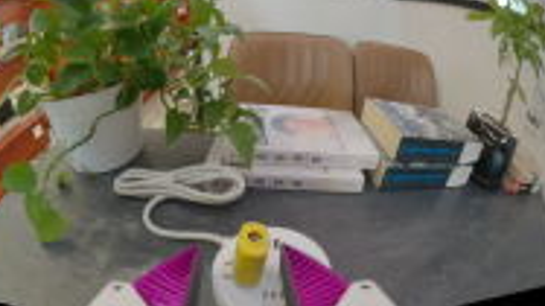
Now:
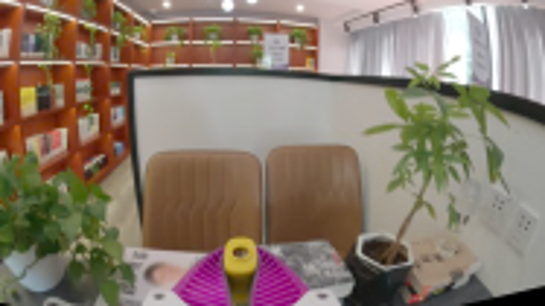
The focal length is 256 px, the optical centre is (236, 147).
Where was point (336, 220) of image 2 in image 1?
hidden
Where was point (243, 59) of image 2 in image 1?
out of view
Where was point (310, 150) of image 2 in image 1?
[392, 50]
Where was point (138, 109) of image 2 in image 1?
hidden
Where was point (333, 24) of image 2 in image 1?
out of view
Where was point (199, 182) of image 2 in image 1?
[289, 64]
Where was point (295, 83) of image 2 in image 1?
out of view
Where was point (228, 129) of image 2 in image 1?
[300, 32]
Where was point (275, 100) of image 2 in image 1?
[347, 8]
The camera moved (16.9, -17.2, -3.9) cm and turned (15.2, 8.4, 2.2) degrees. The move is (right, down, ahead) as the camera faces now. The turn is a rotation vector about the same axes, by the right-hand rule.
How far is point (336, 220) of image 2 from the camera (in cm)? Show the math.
Same point in image 1: hidden, so can't triangulate
Depth ≈ 95.2 cm
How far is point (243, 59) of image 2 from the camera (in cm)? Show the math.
Same point in image 1: out of view, so can't triangulate
Depth ≈ 454.5 cm
